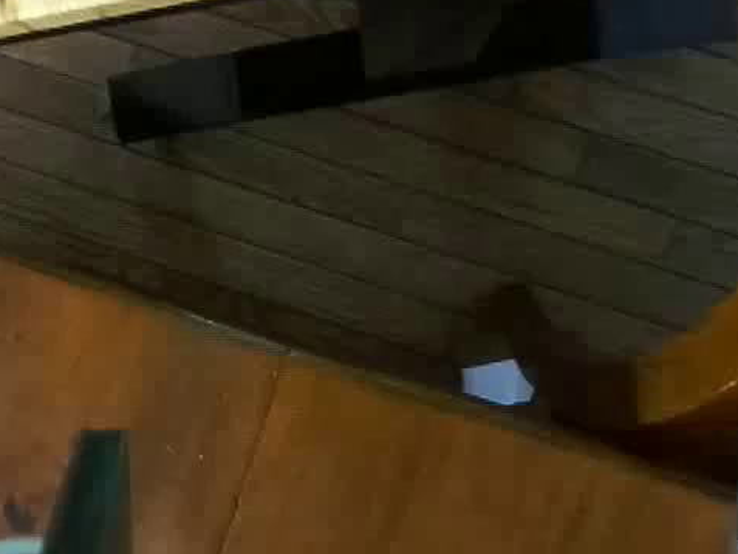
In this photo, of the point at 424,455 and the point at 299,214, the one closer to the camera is the point at 424,455.
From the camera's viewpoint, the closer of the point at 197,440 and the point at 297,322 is the point at 197,440.
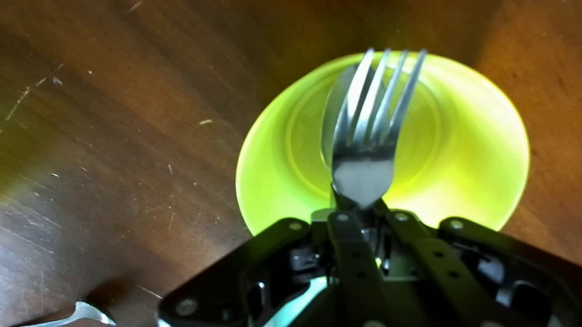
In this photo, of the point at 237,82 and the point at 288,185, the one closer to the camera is the point at 237,82.
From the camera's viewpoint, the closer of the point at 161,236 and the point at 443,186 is the point at 443,186.
